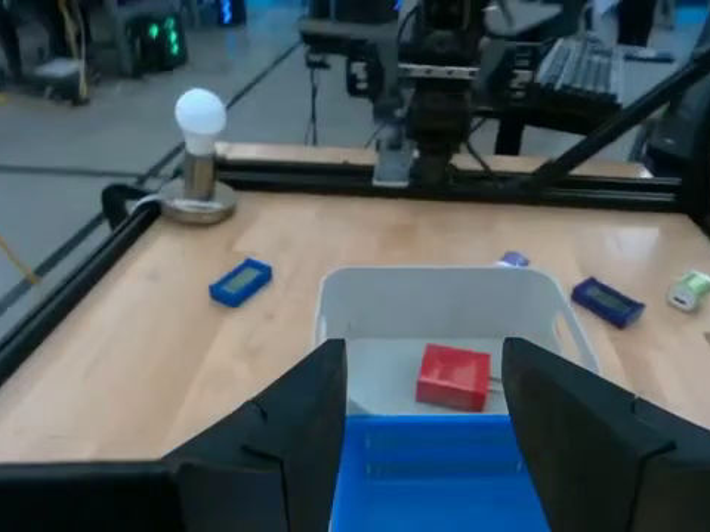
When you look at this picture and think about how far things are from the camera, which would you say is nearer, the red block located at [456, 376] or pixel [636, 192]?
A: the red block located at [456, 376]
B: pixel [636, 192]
A
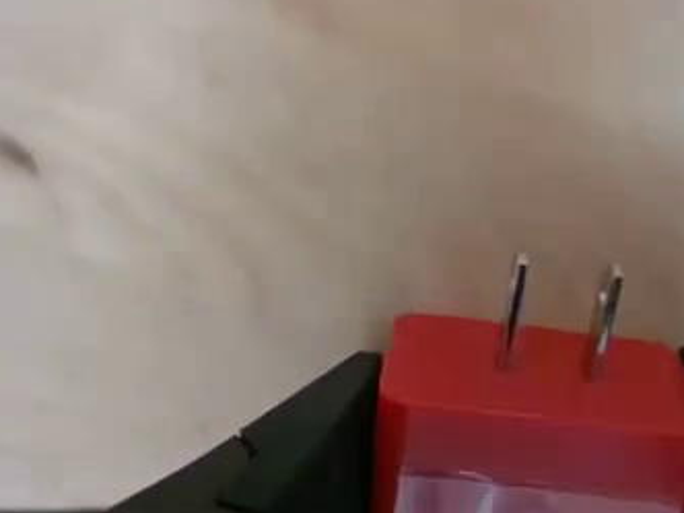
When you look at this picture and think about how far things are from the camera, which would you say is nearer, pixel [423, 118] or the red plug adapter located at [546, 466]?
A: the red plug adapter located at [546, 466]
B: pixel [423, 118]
A
